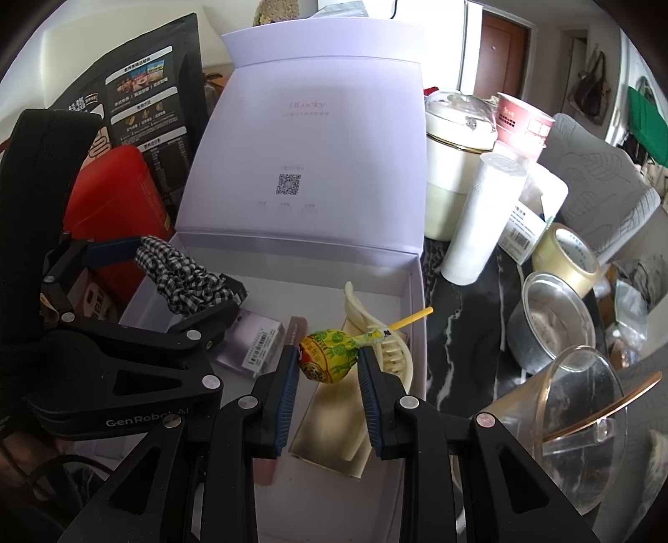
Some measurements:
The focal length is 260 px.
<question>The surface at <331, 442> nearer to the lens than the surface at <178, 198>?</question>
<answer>Yes.</answer>
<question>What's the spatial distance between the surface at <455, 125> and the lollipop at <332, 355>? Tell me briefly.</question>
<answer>I'd say 21.1 cm.</answer>
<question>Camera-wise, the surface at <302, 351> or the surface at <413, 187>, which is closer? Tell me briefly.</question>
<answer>The surface at <302, 351> is closer to the camera.</answer>
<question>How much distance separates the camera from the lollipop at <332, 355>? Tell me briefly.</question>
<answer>Looks like 10.9 cm.</answer>
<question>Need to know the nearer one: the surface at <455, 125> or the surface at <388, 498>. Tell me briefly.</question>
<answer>the surface at <388, 498></answer>
